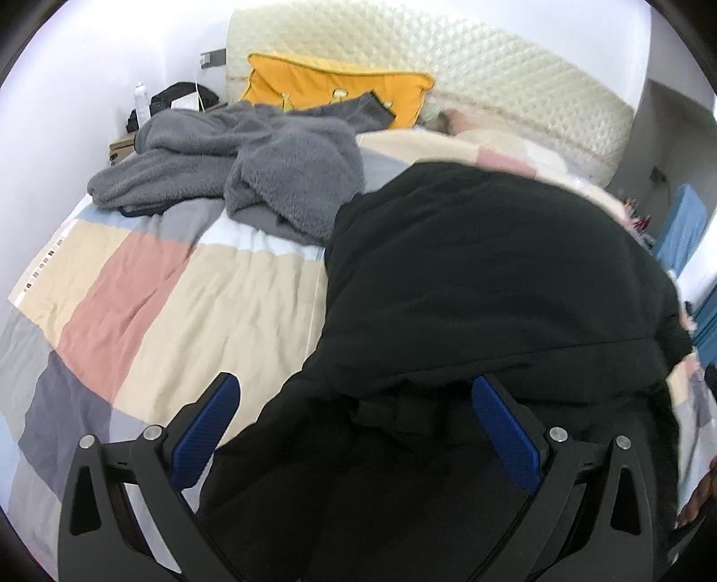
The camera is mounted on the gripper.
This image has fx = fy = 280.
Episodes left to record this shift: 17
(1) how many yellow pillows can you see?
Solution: one
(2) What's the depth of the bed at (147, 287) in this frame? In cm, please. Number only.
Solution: 27.0
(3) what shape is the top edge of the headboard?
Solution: curved, like an arch
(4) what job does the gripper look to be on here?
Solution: handling or folding black fabric
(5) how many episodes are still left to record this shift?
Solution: 17 episodes
